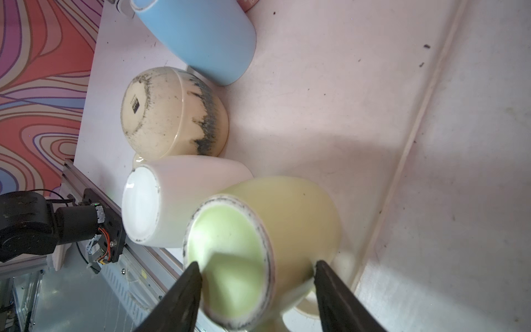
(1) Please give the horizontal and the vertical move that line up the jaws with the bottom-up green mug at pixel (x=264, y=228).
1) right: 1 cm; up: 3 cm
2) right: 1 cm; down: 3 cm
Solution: 1
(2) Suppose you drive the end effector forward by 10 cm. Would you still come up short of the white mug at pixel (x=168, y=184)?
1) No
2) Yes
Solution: 1
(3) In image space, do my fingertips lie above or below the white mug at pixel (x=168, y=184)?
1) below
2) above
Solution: 1
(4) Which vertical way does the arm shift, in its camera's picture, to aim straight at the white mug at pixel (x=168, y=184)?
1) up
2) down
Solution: 1
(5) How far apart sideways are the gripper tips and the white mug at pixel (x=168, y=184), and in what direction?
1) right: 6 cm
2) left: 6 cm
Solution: 2
